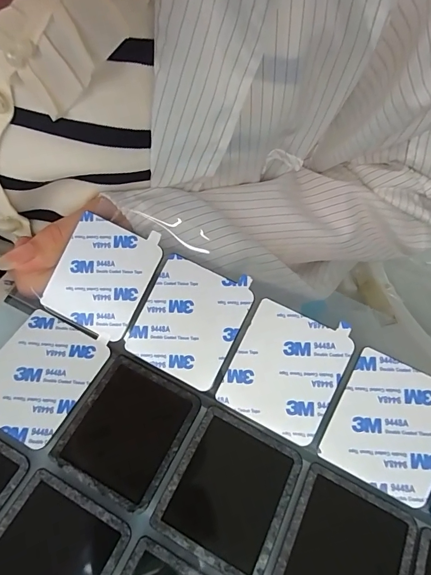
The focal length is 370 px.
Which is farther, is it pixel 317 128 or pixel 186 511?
pixel 317 128

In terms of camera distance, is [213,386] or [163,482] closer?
[163,482]

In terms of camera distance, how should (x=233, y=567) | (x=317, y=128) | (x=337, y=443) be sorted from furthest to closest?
(x=317, y=128)
(x=337, y=443)
(x=233, y=567)

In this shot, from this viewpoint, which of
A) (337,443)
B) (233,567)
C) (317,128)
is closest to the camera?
(233,567)

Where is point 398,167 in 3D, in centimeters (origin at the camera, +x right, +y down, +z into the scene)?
(12.6, -8.2, 25.4)

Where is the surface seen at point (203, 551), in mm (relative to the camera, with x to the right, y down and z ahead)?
(-5, 107, 149)

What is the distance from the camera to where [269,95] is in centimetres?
18.2

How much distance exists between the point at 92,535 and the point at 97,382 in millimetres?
63

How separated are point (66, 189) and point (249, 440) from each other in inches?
6.70

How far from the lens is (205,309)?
0.19 metres

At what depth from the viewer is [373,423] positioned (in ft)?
0.55

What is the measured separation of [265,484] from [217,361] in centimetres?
5.9

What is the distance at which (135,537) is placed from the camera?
0.493 ft

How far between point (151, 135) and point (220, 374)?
0.12 metres

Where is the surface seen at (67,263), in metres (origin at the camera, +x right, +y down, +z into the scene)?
(-0.079, -0.013, 0.197)

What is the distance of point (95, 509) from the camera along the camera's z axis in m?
0.15

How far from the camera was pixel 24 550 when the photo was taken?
0.480ft

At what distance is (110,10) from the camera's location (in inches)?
6.02

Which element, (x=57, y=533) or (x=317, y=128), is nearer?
(x=57, y=533)

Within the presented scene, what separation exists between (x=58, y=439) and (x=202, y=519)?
0.238ft

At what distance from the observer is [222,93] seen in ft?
0.56

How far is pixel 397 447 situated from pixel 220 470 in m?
0.08

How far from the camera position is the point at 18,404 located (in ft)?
0.57
